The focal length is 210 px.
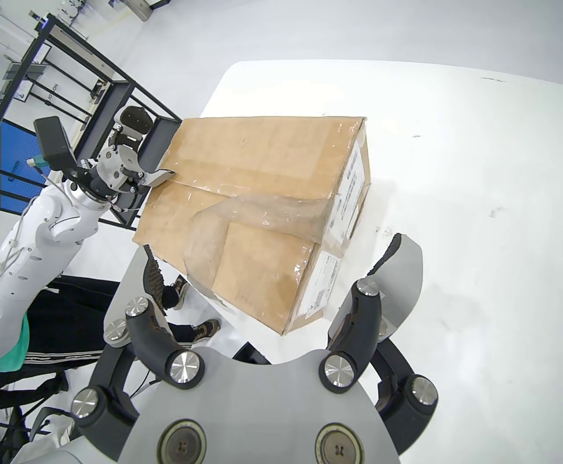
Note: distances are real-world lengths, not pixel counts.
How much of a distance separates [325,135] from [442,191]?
0.688 feet

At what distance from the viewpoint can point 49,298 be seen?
22.01 inches

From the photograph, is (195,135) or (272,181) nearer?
(272,181)

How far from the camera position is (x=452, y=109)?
0.313 meters

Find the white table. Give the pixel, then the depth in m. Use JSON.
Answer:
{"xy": [440, 132], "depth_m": 0.316}

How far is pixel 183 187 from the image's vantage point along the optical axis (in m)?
0.338

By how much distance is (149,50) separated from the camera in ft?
9.428

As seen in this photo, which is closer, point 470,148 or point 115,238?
point 470,148

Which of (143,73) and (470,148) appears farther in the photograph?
(143,73)

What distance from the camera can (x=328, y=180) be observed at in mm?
222

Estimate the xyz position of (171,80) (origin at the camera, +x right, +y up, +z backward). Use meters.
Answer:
(-1.075, 1.562, -2.324)

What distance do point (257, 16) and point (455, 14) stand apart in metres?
1.656

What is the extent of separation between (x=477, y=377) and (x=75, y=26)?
19.562 feet

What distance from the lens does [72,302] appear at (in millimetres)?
598

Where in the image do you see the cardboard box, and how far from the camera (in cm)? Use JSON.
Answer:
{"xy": [264, 175], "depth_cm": 26.5}

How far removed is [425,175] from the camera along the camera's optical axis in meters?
0.313

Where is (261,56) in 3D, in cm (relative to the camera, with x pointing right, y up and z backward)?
(-5.6, 139.5, -175.3)

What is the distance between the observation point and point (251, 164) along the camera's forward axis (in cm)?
27.8

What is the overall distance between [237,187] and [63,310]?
686 millimetres
